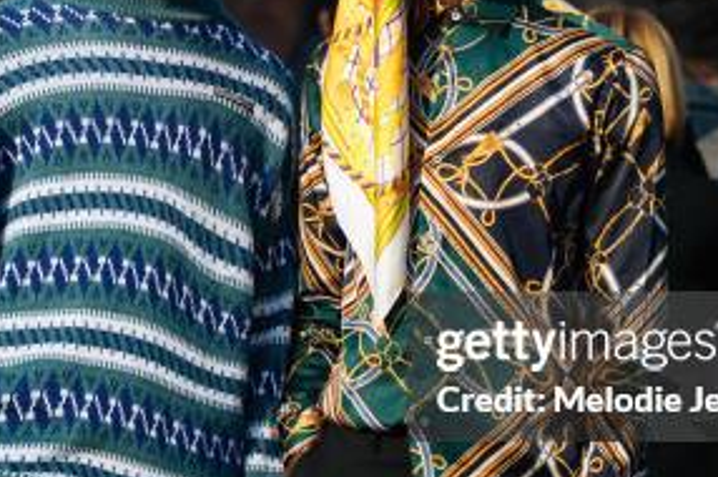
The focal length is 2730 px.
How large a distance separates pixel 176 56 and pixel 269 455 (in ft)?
1.86

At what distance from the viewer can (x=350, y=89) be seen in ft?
12.5

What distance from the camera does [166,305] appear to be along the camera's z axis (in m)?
3.69

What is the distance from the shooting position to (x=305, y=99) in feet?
13.0

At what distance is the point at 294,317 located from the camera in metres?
3.90

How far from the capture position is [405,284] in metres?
3.73

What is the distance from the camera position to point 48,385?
142 inches

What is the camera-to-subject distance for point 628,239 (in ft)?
12.2

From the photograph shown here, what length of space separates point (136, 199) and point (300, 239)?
31 centimetres

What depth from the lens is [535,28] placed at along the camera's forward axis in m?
3.79

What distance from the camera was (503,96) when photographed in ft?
12.2

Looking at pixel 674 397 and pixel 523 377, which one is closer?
pixel 523 377

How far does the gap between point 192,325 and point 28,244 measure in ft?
0.82

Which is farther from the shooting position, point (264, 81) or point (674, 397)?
point (674, 397)

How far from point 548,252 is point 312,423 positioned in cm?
41

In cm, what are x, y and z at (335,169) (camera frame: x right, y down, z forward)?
(-3, -10, 379)

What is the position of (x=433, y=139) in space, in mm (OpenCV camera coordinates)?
(102, -136, 3754)

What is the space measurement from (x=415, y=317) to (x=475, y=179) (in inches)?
8.2

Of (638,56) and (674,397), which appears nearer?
(638,56)

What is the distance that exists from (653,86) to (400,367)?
530mm

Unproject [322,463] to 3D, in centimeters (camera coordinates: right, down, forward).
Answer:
(-5, 31, 379)
